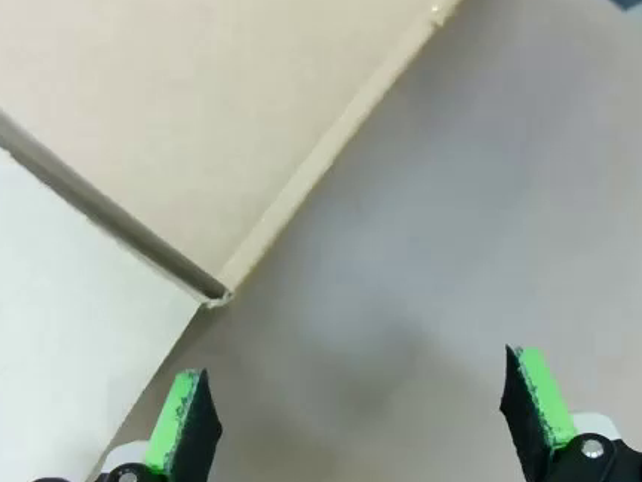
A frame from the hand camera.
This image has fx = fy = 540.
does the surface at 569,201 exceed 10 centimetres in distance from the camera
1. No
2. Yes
2.
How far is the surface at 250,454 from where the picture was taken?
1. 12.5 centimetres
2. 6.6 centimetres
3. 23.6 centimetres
3.
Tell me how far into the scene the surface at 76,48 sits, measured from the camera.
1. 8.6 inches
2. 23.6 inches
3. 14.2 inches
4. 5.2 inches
4.
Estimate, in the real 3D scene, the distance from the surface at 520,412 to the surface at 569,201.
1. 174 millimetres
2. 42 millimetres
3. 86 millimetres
1.
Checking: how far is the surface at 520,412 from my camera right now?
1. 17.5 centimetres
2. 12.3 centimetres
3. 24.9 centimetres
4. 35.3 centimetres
2.
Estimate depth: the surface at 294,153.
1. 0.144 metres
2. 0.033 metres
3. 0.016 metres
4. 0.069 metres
1.
